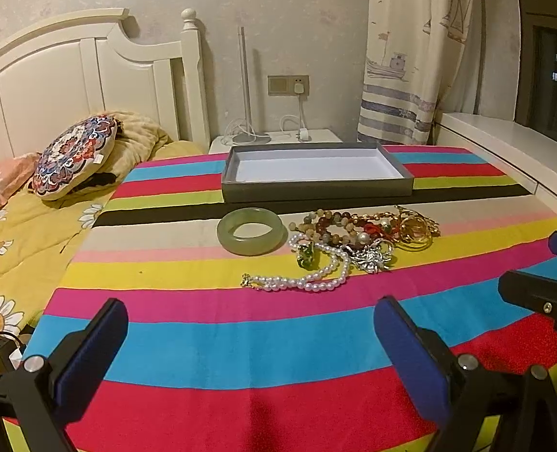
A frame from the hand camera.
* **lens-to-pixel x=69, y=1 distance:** 787 mm
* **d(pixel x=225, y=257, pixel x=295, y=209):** 133 mm
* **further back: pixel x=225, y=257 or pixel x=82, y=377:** pixel x=225, y=257
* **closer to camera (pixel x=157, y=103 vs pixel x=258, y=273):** pixel x=258, y=273
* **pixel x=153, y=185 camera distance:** 500 mm
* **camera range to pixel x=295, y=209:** 415 mm
